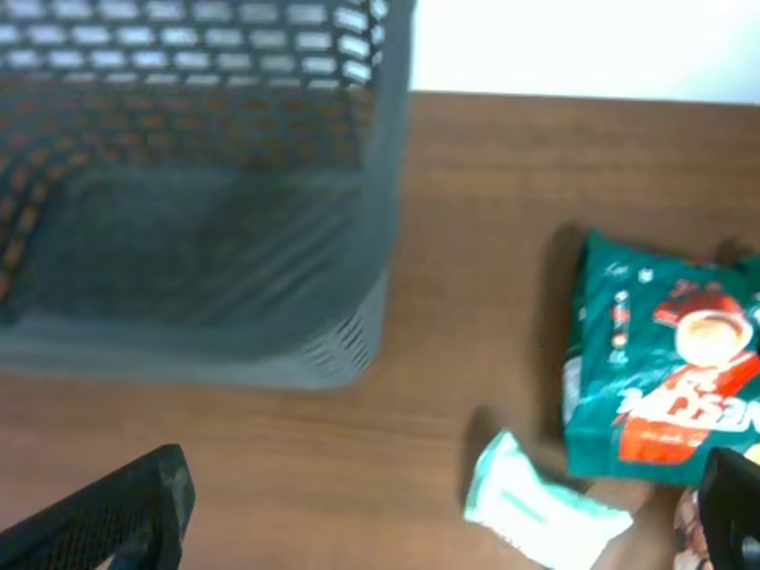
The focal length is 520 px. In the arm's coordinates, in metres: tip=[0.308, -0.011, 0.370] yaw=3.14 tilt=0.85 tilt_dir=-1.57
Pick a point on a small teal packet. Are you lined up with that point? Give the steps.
Small teal packet: at (539, 505)
Going straight down, the gripper lands at: (447, 505)
Error right in the image ≈ 0.071 m
Error up in the image ≈ -0.001 m
Image right, in the arm's axes = (cos(yaw), sin(yaw)) = (cos(3.14), sin(3.14)) = (-1.000, 0.002)
Image up, in the arm's axes = (-sin(yaw), cos(yaw)) = (-0.002, -1.000)
Move = error right × image right + error up × image up = 0.071 × (-1.000, 0.002) + (-0.001) × (-0.002, -1.000) = (-0.071, 0.001) m
Target = tip + move = (0.308, -0.011) + (-0.071, 0.001) = (0.237, -0.010) m
Length of the move = √((-0.071)² + 0.001²) = 0.071 m
Lined up (within 0.02 m)? 0.071 ≥ 0.02, so no
